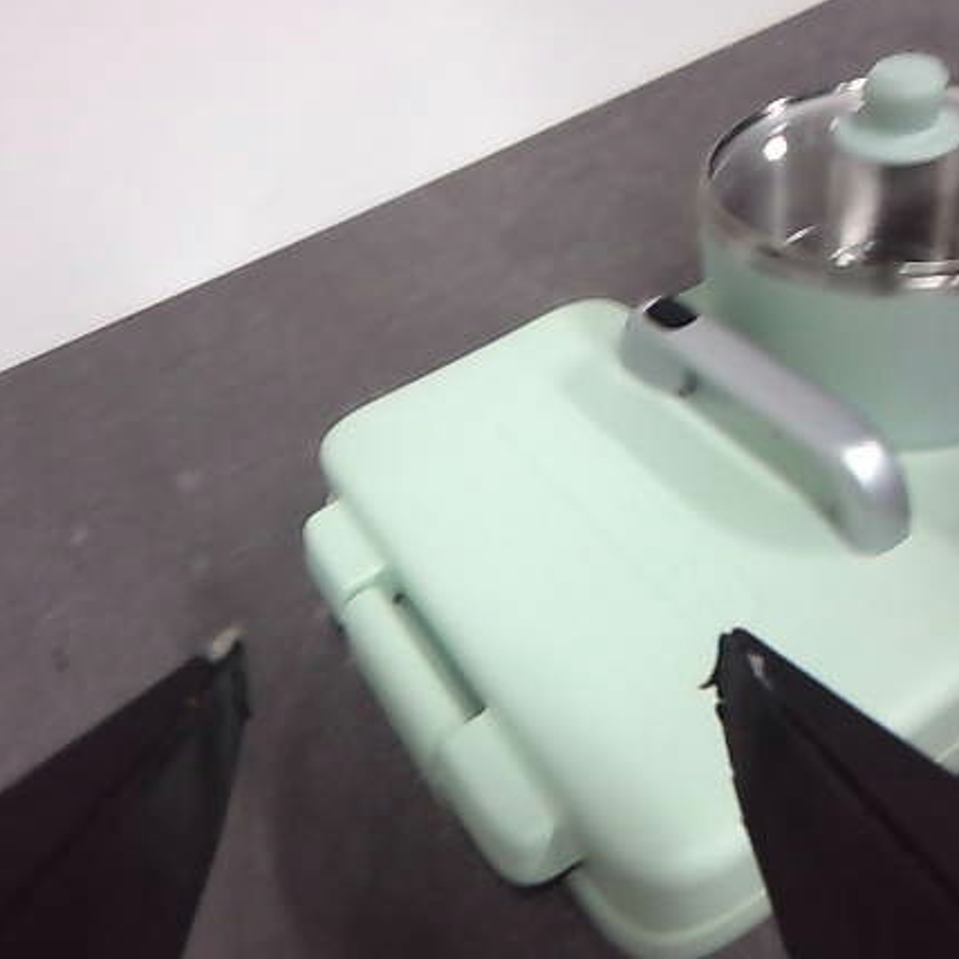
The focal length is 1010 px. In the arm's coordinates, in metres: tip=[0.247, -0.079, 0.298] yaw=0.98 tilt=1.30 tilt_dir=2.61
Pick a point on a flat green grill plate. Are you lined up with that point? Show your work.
Flat green grill plate: pixel (599, 559)
Going straight down, the gripper lands: below the image
Gap right in the image ≈ 0.005 m
Gap up in the image ≈ 0.191 m
Image right, in the arm's axes = (cos(yaw), sin(yaw)) = (cos(0.98), sin(0.98)) = (0.557, 0.830)
Image up, in the arm's axes = (-sin(yaw), cos(yaw)) = (-0.830, 0.557)
Move = gap right · image right + gap up · image up = 0.005 · (0.557, 0.830) + 0.191 · (-0.830, 0.557) = (-0.156, 0.111) m
New position = tip + move = (0.247, -0.079) + (-0.156, 0.111) = (0.091, 0.032) m
Length of the move = √((-0.156)² + 0.111²) = 0.191 m
Lined up (within 0.02 m)? 0.191 ≥ 0.02, so no
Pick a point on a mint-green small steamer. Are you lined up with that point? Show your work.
Mint-green small steamer: pixel (924, 321)
Going straight down, the gripper lands: below the image
Gap right in the image ≈ 0.139 m
Gap up in the image ≈ 0.249 m
Image right, in the arm's axes = (cos(yaw), sin(yaw)) = (cos(0.98), sin(0.98)) = (0.557, 0.830)
Image up, in the arm's axes = (-sin(yaw), cos(yaw)) = (-0.830, 0.557)
Move = gap right · image right + gap up · image up = 0.139 · (0.557, 0.830) + 0.249 · (-0.830, 0.557) = (-0.129, 0.254) m
New position = tip + move = (0.247, -0.079) + (-0.129, 0.254) = (0.118, 0.175) m
Length of the move = √((-0.129)² + 0.254²) = 0.285 m
Lined up (within 0.02 m)? 0.285 ≥ 0.02, so no
